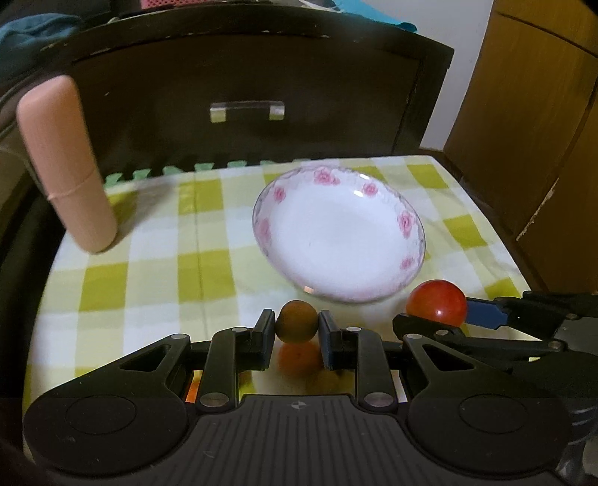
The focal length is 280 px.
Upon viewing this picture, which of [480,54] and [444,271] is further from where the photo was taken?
[480,54]

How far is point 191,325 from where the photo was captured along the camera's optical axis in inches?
8.84

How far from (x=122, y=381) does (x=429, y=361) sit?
0.088m

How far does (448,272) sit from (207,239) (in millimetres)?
272

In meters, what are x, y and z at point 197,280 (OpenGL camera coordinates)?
(-0.095, -0.027, -0.252)

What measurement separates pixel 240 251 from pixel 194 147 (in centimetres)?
16.7

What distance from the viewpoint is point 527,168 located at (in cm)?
53.9

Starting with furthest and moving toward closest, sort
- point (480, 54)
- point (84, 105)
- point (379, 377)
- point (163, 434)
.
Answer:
point (480, 54) > point (84, 105) > point (379, 377) > point (163, 434)

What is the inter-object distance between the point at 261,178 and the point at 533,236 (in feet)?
2.312

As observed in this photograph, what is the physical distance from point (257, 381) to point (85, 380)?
165 mm

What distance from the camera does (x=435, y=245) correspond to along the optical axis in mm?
313

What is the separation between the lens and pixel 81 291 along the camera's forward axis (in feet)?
0.719

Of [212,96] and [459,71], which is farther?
[459,71]

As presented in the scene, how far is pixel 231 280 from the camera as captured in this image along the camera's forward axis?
257 mm

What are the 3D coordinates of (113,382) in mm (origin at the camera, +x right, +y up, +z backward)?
(-51, -36, -59)

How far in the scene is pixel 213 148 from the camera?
1.122ft

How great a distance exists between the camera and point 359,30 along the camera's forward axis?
0.800 ft

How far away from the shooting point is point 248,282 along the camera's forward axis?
259mm

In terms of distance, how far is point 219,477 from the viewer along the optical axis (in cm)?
3.7

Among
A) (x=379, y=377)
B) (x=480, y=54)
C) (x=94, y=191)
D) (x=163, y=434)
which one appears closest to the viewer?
(x=163, y=434)

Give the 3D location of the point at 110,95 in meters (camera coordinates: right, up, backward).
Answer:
(-0.226, 0.189, -0.241)

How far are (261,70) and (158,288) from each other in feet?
0.860

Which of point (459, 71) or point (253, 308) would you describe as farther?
point (459, 71)
